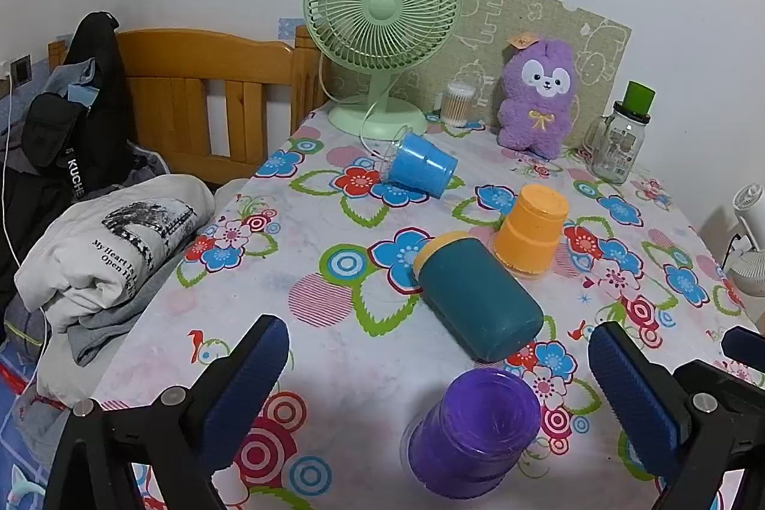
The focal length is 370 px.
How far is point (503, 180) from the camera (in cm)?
54.9
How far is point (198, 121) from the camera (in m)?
0.723
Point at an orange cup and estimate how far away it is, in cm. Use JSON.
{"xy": [527, 240], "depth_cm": 35.4}
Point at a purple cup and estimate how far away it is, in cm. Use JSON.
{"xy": [484, 421], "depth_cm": 16.1}
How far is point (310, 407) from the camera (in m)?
0.219
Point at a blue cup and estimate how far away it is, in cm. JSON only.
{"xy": [414, 164], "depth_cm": 44.1}
